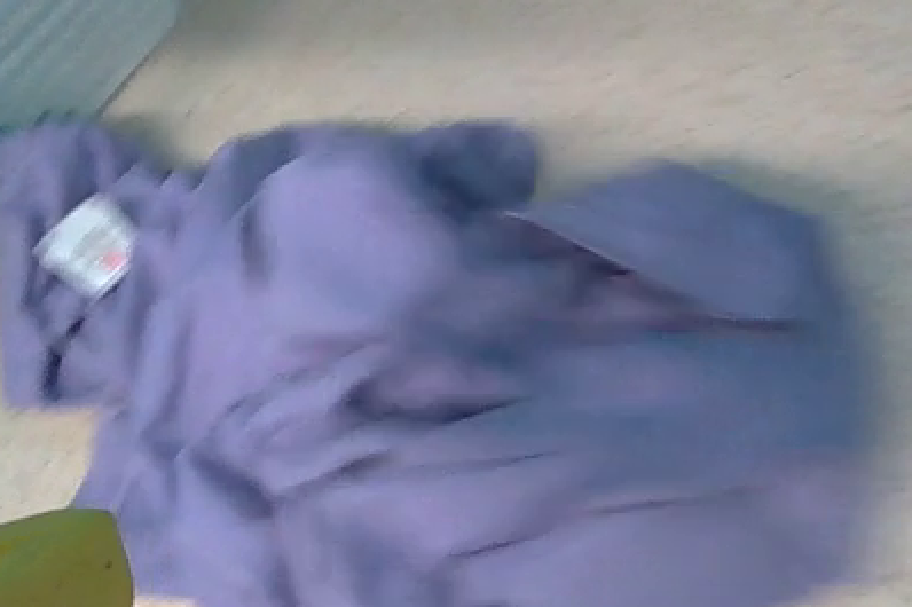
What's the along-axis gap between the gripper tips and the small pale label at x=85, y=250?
0.268 meters
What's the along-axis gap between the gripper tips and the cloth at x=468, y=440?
0.153 meters
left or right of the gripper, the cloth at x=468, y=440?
left
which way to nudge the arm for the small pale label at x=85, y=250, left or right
left
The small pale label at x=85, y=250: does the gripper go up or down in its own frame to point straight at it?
down
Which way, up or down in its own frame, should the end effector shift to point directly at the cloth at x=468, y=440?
down
